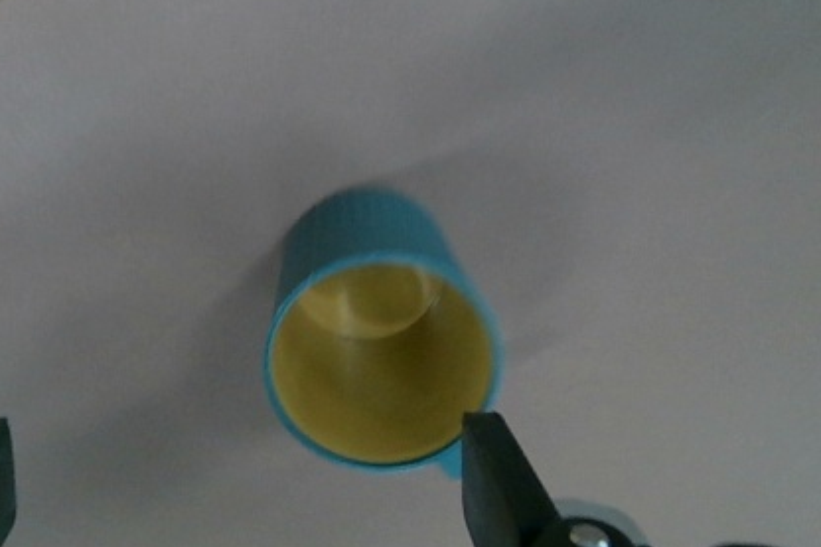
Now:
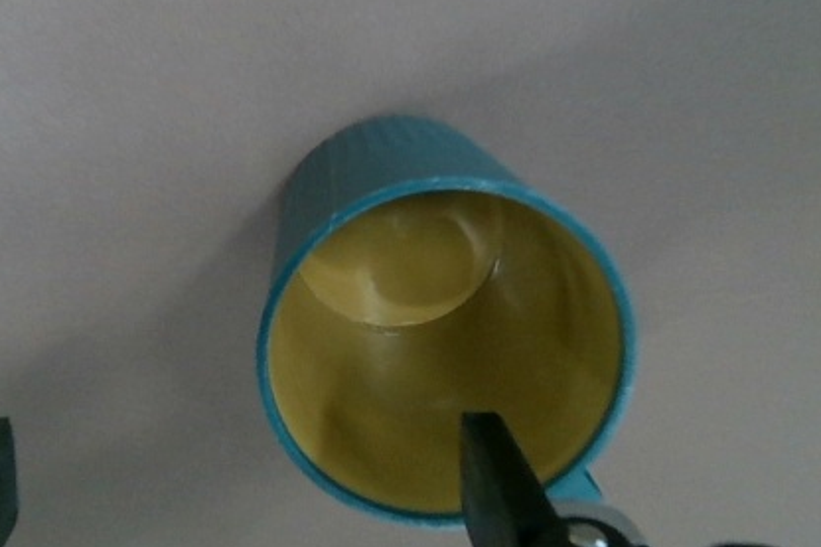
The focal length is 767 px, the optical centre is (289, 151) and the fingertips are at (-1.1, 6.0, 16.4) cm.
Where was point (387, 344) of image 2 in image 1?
[357, 350]
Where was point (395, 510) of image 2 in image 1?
[350, 460]
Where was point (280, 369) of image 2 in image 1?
[277, 366]
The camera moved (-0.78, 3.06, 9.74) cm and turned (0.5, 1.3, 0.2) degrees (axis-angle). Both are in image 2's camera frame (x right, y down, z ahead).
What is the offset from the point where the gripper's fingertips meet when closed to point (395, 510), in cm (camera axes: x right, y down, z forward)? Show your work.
Same point in image 1: (350, 460)
Lens distortion: small
Without the rotation = (350, 460) rotated by (-0.5, -1.3, -0.2) degrees = (334, 467)
Disparity in x = 334 - 395 = -61 px
Pixels from centre = 334 - 289 = 45 px
Depth = (focal length * move right - pixels from centre * move ahead) / disparity = (767 * (-0.78) - 45 * 9.74) / (-61) = (-598.26 - 438.3) / (-61) = -1036.56 / (-61) = 17.0 cm
Right of the camera = (x - centre x) * depth / focal length = (395 - 289) * 17.0 / 767 = 2.3 cm
Down from the camera = (y - centre y) * depth / focal length = (510 - 151) * 17.0 / 767 = 8.0 cm
From the fingertips = (right, down, depth) - fingertips = (2.3, 8.0, 17.0) - (-1.1, 6.0, 16.4) = (3.4, 2.0, 0.6) cm
Would the fingertips close on that exact spot? no
